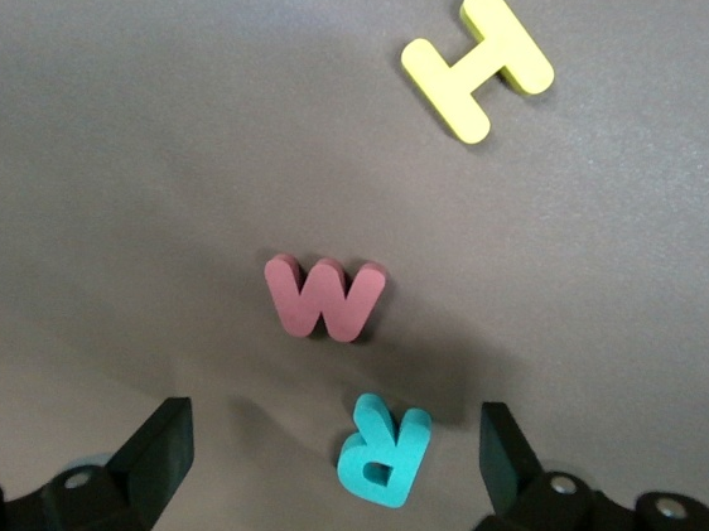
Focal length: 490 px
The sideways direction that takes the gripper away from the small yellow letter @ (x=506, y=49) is left.
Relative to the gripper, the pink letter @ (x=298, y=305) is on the left.
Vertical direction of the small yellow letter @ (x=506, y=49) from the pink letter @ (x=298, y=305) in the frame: up
